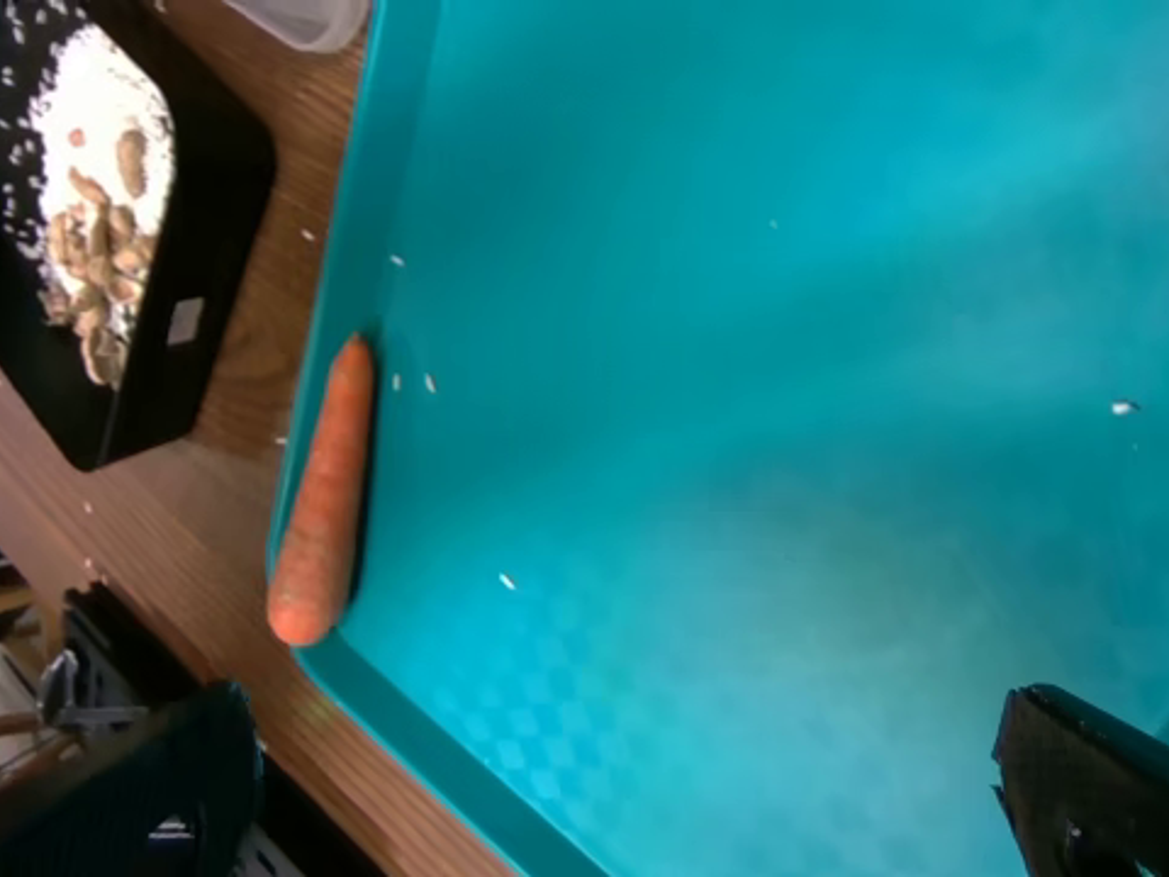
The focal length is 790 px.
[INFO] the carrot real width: 2.3 cm.
